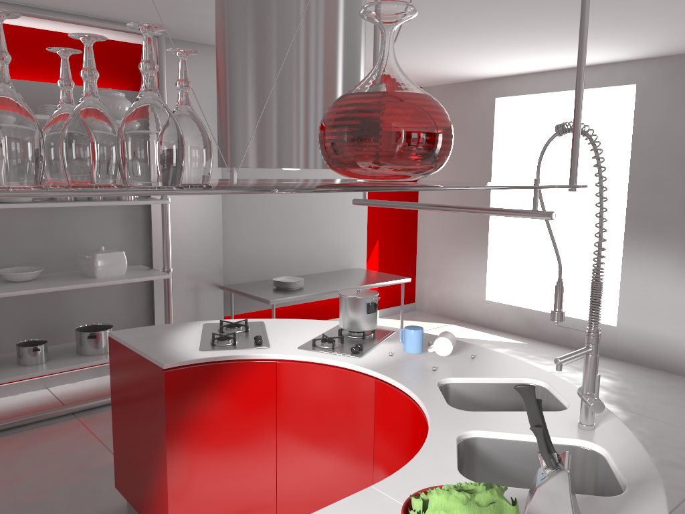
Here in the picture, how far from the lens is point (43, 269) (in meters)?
3.81

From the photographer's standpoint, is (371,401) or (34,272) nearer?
(371,401)

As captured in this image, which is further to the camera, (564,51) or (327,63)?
(564,51)

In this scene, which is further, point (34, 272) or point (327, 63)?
point (34, 272)

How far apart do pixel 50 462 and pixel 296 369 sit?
1.82 metres

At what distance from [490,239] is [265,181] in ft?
18.6

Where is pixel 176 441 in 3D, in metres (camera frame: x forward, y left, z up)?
(2.41, 0.68, -0.75)

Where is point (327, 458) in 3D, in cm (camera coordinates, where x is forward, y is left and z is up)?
(249, 6, -85)

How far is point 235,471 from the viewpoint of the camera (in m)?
2.54

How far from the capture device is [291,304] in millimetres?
5525

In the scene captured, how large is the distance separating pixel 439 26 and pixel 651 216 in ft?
8.28

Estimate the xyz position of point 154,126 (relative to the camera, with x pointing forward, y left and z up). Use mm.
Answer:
(519, 164, 114)

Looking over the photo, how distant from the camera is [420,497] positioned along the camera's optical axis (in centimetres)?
110

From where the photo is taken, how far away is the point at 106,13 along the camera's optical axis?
3708 mm

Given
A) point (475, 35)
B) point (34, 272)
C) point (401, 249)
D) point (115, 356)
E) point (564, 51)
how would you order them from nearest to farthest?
point (115, 356) → point (34, 272) → point (475, 35) → point (564, 51) → point (401, 249)

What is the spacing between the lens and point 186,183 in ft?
2.09

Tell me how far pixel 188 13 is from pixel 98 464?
8.97ft

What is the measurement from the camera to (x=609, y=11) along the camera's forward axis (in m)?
3.52

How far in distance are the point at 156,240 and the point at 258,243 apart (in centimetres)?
97

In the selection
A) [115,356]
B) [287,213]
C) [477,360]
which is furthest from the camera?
[287,213]

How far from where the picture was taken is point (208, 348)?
254 centimetres

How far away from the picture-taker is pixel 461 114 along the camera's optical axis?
6.38 metres

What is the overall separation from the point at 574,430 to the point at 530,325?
4341 millimetres
